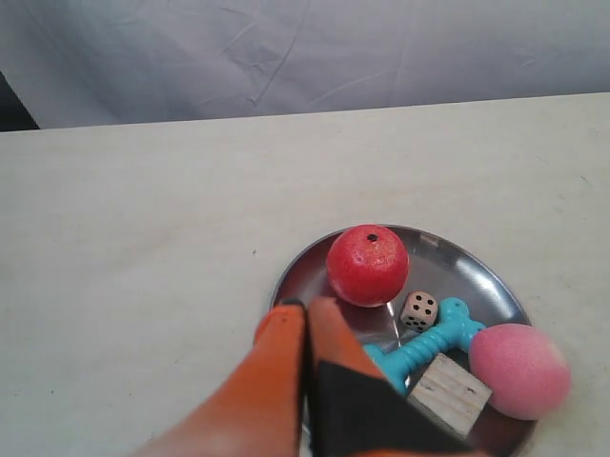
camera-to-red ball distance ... 443 mm
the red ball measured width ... 81 mm
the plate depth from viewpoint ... 516 mm
